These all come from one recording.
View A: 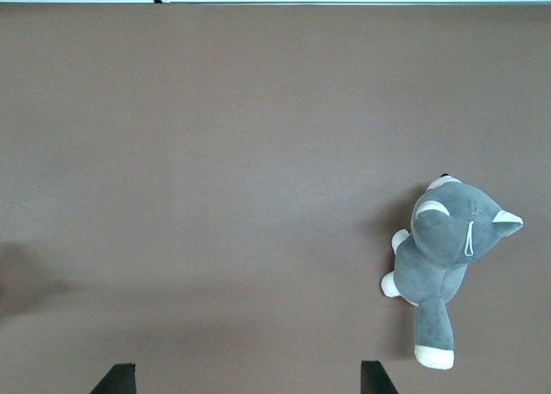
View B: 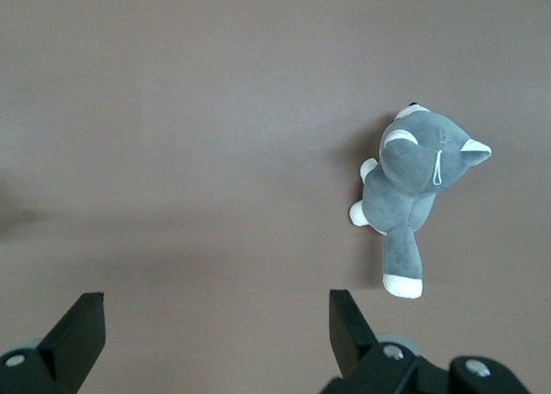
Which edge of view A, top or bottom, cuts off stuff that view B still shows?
bottom

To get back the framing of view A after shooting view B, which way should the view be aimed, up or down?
up

